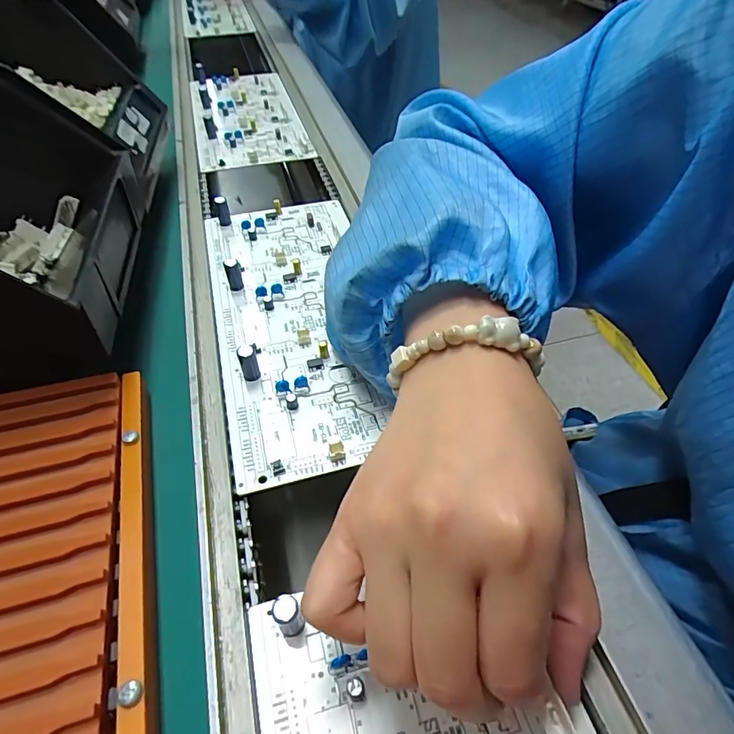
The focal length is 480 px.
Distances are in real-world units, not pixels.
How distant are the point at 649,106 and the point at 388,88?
0.81 meters

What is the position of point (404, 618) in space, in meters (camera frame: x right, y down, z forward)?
(0.011, 0.074, 0.140)

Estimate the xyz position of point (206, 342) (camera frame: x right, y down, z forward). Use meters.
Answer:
(-0.096, -0.015, 0.285)

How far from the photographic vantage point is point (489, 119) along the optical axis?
0.27m

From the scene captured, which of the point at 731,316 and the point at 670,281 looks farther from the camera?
the point at 670,281

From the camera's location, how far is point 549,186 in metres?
0.26

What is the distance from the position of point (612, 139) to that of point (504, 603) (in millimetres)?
222

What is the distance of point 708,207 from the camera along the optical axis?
0.21 meters

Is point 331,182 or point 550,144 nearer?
point 550,144

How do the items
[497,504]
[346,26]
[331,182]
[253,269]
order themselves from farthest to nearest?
[346,26] → [331,182] → [253,269] → [497,504]

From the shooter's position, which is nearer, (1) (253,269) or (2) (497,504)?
(2) (497,504)

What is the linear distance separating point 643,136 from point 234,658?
28.5 cm

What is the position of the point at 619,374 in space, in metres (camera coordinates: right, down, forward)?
(0.664, 0.021, 1.256)

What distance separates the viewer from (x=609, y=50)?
23.1 cm

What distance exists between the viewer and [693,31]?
194 mm

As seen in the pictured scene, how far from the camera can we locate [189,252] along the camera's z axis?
345 mm

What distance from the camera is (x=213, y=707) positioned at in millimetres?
161

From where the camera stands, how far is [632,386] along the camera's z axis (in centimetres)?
125.1

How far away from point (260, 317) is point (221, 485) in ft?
0.40

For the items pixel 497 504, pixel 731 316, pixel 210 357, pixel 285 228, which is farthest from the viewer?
pixel 285 228

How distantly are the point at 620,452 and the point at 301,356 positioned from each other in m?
0.26

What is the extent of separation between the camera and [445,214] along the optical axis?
20.4 centimetres

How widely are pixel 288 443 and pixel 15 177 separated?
244 millimetres
